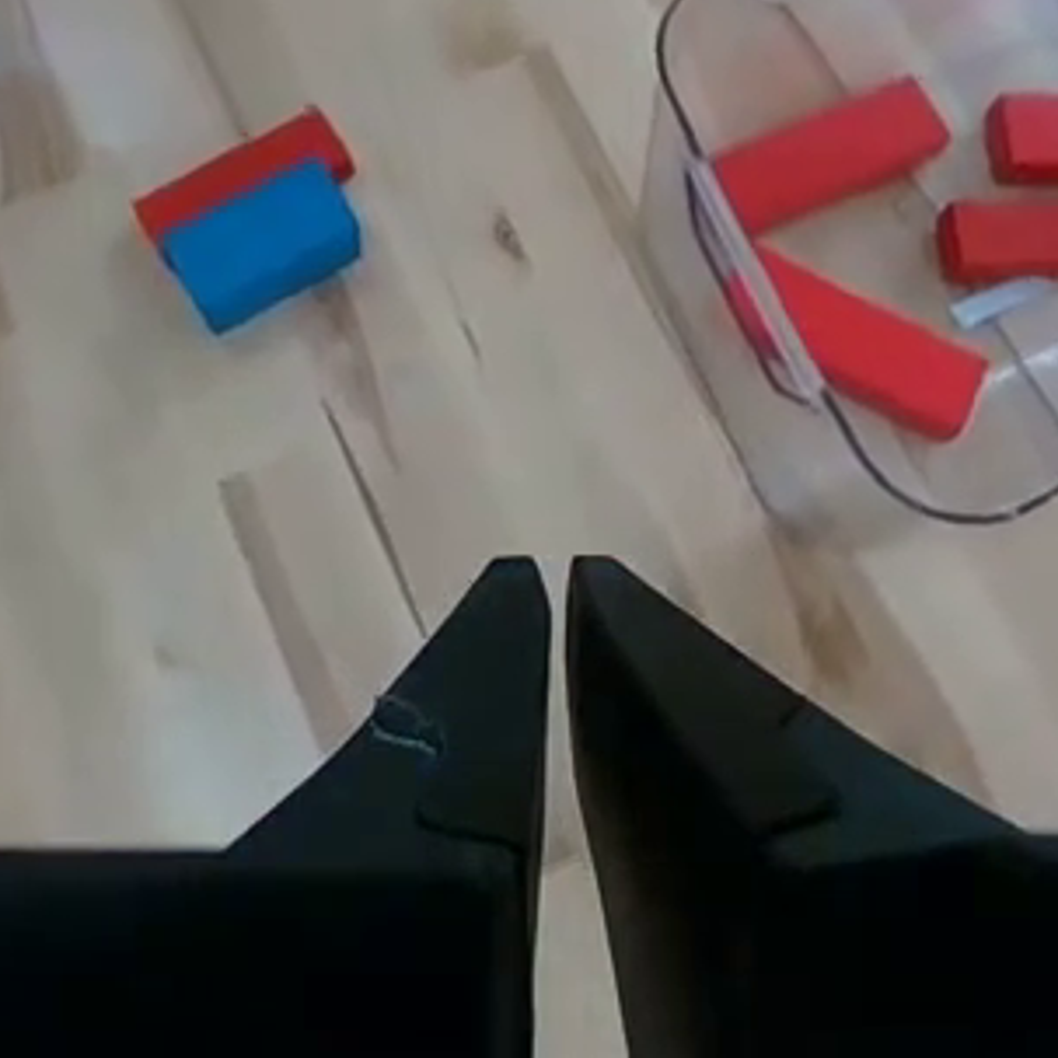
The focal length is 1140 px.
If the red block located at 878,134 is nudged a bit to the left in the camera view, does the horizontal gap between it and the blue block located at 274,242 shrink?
Yes.

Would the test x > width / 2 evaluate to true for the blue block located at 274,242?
No.

